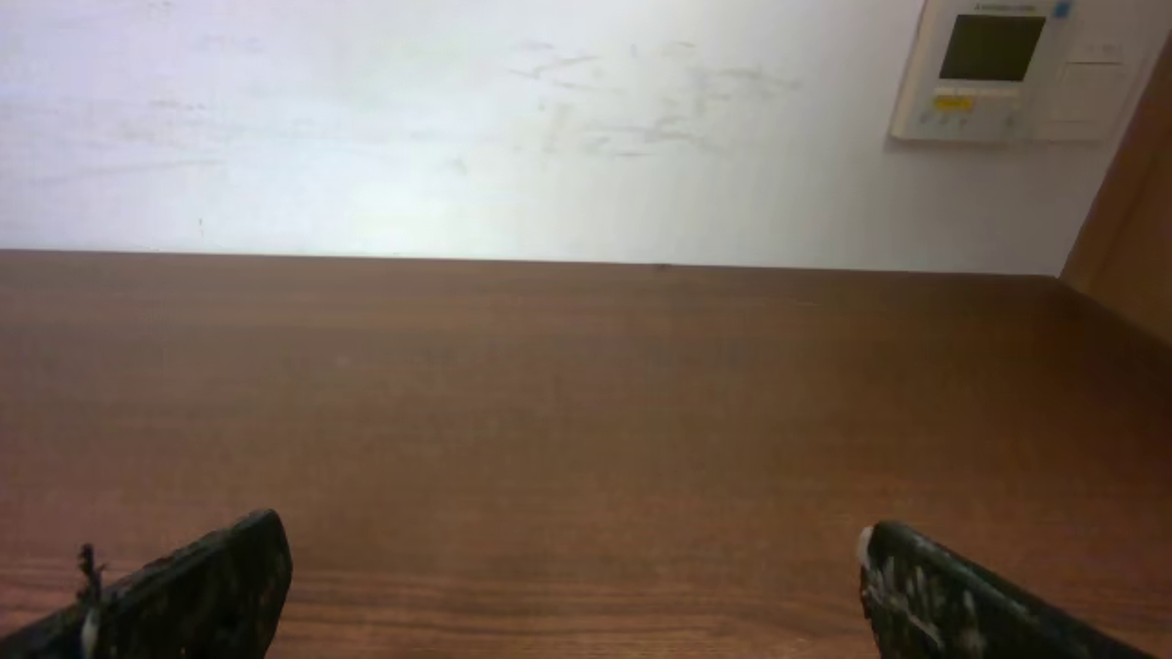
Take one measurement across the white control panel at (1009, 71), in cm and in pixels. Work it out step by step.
True size ≈ 21.8 cm
Opposite edges: (907, 71), (1136, 71)
Size in the image = 1136 - 907 = 229 px
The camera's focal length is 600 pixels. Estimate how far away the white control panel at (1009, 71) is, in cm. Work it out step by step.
Depth = focal length × true size / size in the image = 600 × 21.8 / 229 = 57.1 cm
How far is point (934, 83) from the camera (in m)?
0.543
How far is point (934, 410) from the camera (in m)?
0.426
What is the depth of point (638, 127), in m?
0.569
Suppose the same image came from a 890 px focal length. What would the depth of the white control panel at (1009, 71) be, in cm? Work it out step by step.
Depth = focal length × true size / size in the image = 890 × 21.8 / 229 = 84.7 cm
